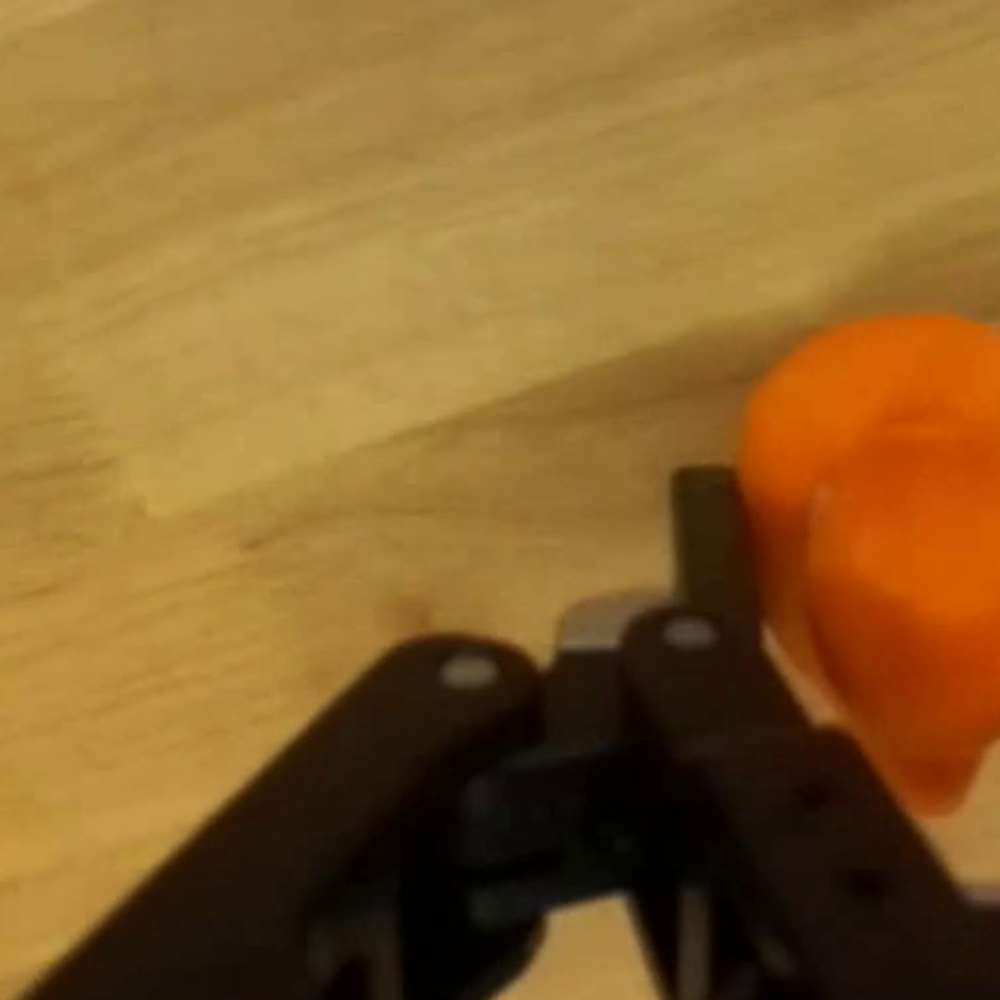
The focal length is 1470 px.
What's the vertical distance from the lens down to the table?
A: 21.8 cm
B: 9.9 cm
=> A
